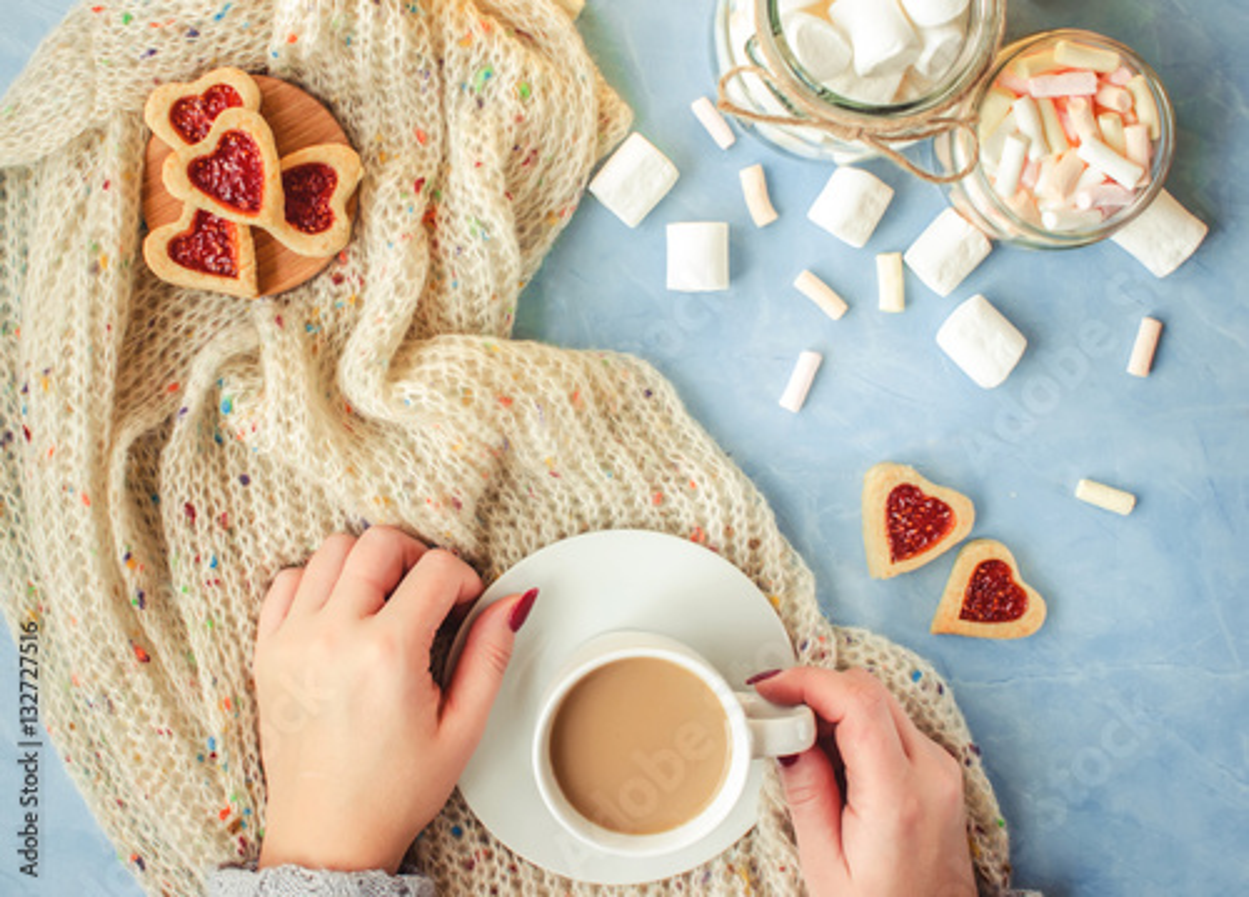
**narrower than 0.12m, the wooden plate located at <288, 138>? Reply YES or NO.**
YES.

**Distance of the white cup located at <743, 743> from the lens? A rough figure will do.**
0.52m.

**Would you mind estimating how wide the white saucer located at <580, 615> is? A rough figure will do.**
0.15m.

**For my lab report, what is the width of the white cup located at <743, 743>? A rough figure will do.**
0.08m.

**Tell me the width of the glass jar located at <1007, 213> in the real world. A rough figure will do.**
0.09m.

